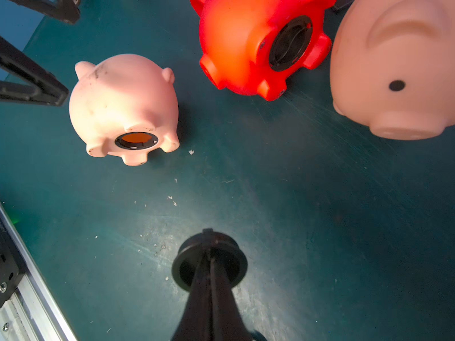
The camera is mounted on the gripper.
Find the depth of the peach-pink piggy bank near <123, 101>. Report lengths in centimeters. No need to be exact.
18 centimeters
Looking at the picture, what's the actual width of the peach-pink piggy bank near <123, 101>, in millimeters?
110 millimeters
